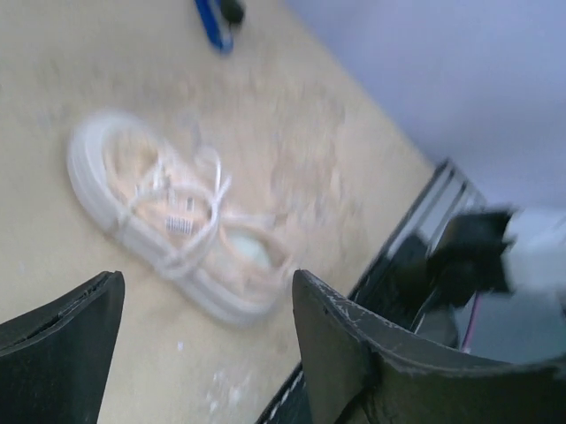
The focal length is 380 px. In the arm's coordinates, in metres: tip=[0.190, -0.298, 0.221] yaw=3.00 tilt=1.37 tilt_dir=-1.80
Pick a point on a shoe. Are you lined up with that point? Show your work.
Shoe: pixel (151, 198)
Where the gripper would land if it went straight down: (116, 360)
Error right in the picture ≈ 0.002 m
Error up in the picture ≈ 0.125 m
Picture right, in the arm's axes = (cos(yaw), sin(yaw)) = (cos(3.00), sin(3.00)) = (-0.990, 0.141)
Picture up, in the arm's axes = (-sin(yaw), cos(yaw)) = (-0.141, -0.990)
Move = error right × picture right + error up × picture up = 0.002 × (-0.990, 0.141) + 0.125 × (-0.141, -0.990) = (-0.020, -0.123) m
Goal = tip + move = (0.190, -0.298) + (-0.020, -0.123) = (0.170, -0.421) m
Distance to move = √((-0.020)² + (-0.123)²) = 0.125 m
Lined up (within 0.02 m)? 0.125 ≥ 0.02, so no
